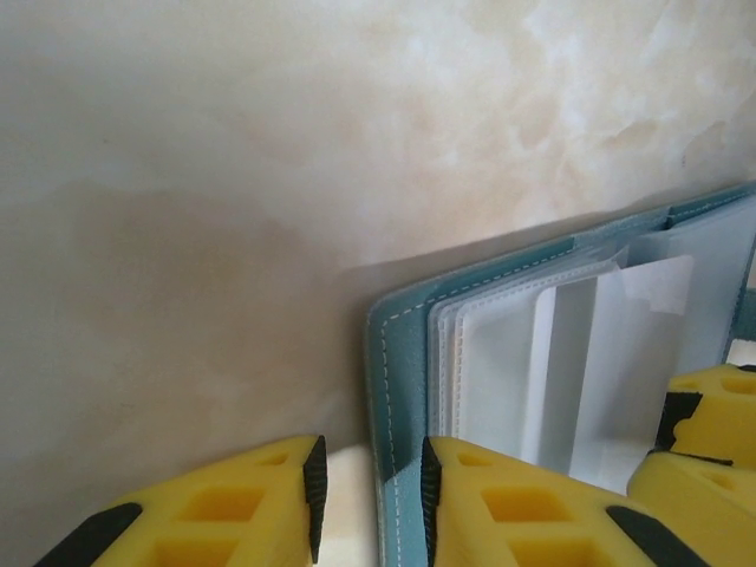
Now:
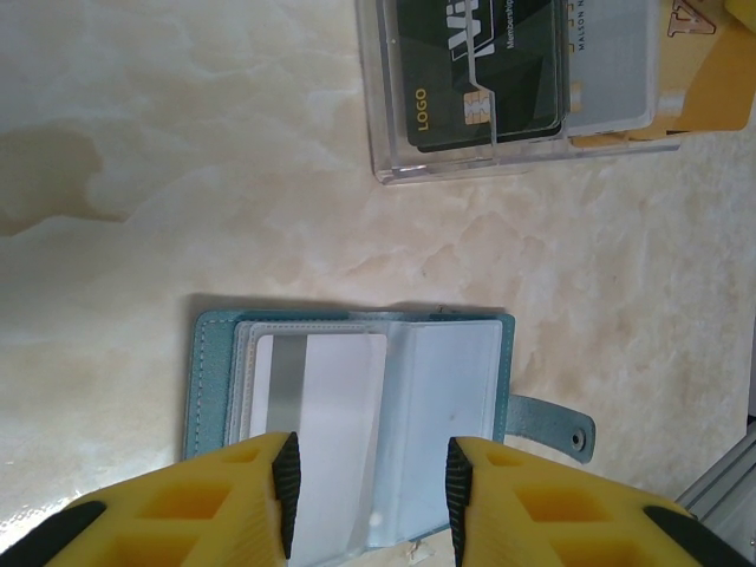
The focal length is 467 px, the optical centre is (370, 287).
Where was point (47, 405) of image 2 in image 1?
[158, 316]
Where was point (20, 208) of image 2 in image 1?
out of view
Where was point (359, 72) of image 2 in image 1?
out of view
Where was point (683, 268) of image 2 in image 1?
out of view
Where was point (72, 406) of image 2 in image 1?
[198, 322]
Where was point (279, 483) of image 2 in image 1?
on the gripper
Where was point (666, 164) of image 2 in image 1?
out of view
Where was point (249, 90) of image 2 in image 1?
out of view
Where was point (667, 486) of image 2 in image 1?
out of view
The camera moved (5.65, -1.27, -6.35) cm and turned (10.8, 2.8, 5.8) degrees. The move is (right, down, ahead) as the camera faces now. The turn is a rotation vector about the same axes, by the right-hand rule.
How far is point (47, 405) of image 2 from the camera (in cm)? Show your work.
Same point in image 1: (158, 316)
Lens distortion: small
Without the rotation = (158, 316) rotated by (-10.8, -2.8, -5.8) degrees = (131, 432)
Disparity in x = 131 - 47 = 84 px
Pixels from centre = 131 - 370 = -239 px
Depth = (focal length · move right - pixels from centre · move ahead) / disparity = (467 · 5.65 - (-239) · (-6.35)) / 84 = (2638.55 - 1517.65) / 84 = 1120.9 / 84 = 13.3 cm
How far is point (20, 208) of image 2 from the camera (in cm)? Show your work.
Same point in image 1: out of view, so can't triangulate
Depth ≈ 12.1 cm
